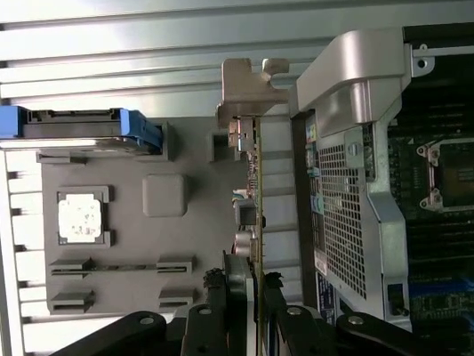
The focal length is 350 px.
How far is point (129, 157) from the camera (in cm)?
37.2
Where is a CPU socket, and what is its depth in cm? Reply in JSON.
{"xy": [466, 167], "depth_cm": 36.3}
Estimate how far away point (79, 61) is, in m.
0.379
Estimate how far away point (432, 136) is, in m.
0.362
